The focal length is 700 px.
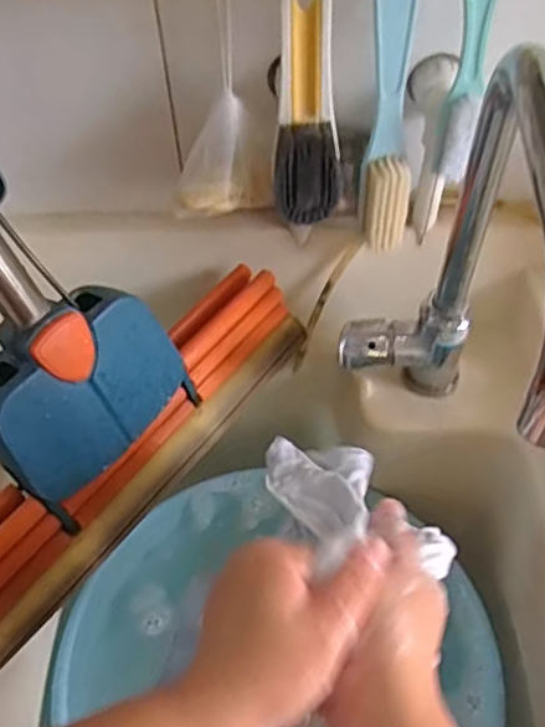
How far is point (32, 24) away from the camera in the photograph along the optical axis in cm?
54.3

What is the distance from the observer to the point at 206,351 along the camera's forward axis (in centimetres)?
55.6

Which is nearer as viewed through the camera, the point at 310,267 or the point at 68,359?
the point at 68,359

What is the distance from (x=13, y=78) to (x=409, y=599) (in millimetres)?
489

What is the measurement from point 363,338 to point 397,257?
0.09 metres

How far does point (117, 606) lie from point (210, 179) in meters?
0.37

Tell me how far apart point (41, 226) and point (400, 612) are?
1.487ft

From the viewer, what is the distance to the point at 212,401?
1.870 ft

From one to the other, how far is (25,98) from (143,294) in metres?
0.19

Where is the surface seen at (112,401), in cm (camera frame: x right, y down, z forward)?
(-11.1, 2.6, 48.6)

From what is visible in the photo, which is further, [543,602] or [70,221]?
[70,221]

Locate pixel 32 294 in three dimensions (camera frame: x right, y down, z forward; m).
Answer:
(-0.153, -0.044, 0.444)

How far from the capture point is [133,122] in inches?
23.94

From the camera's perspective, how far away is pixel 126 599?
61.8cm

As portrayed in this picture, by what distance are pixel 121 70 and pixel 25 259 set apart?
230 millimetres

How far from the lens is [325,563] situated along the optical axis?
13.06 inches

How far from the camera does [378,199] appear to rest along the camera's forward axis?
1.783ft

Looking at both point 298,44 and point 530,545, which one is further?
point 530,545

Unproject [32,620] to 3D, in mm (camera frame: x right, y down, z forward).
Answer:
(-166, 178, 486)

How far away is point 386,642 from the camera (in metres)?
0.32

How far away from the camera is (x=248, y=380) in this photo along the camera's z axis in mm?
586

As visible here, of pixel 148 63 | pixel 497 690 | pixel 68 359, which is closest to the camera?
pixel 68 359

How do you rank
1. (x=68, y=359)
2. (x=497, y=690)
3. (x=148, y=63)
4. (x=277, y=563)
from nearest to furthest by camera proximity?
(x=277, y=563), (x=68, y=359), (x=497, y=690), (x=148, y=63)
